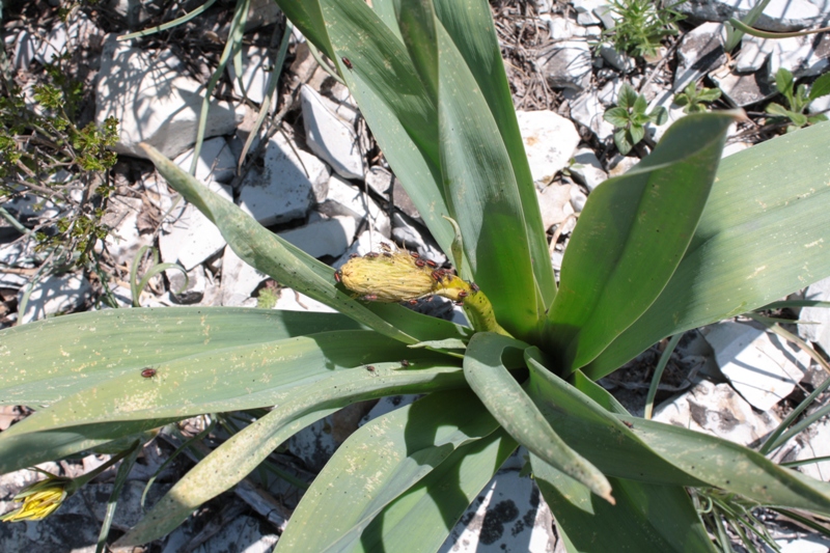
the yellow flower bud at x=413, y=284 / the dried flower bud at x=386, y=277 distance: 15 mm.
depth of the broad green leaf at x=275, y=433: 372 mm.
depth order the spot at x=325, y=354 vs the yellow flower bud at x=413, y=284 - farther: The spot at x=325, y=354.
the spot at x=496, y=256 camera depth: 453 mm.
